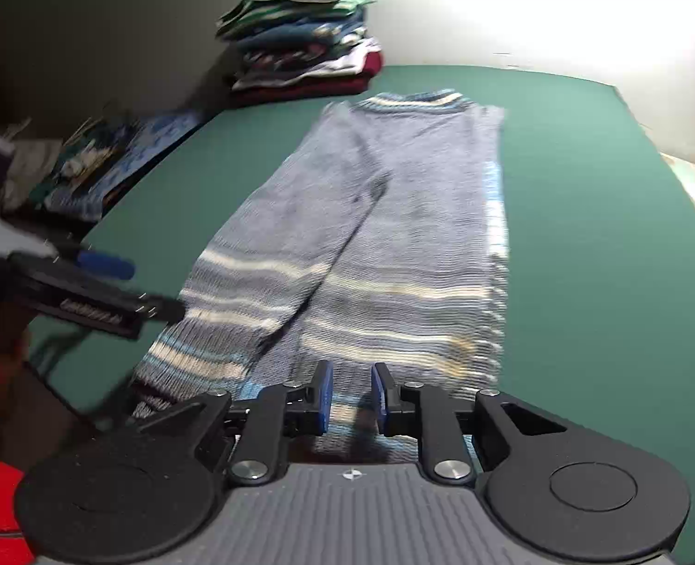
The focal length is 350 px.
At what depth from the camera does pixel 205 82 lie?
794 mm

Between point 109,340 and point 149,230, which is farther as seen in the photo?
point 149,230

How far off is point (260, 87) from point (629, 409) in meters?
0.69

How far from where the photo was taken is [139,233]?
0.35 metres

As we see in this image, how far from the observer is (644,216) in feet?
0.77

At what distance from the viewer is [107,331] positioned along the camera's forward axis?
160mm

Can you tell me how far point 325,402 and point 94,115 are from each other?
1403 millimetres

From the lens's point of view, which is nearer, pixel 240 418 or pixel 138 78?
pixel 240 418

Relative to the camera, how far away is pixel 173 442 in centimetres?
6.1

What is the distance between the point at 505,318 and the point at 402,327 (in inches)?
2.55

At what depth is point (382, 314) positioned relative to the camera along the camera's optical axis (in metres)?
0.20

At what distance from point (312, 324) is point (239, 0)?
2.761 feet

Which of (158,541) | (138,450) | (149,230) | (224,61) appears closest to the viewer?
(158,541)

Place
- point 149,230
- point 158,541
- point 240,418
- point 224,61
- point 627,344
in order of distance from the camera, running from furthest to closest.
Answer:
point 224,61 → point 149,230 → point 627,344 → point 240,418 → point 158,541

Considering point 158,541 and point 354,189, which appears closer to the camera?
point 158,541

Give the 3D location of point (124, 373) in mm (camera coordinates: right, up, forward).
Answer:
(-171, -69, 217)

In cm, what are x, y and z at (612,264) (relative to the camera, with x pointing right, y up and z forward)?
(20.1, 1.5, 20.7)

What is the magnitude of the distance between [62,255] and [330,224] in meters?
0.21

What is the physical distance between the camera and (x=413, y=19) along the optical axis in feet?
1.83

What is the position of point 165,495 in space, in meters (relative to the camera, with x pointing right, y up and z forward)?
(-0.032, -0.036, 0.045)

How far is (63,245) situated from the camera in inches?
7.56

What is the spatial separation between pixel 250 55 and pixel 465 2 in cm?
44.3

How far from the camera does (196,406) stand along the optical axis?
0.08m
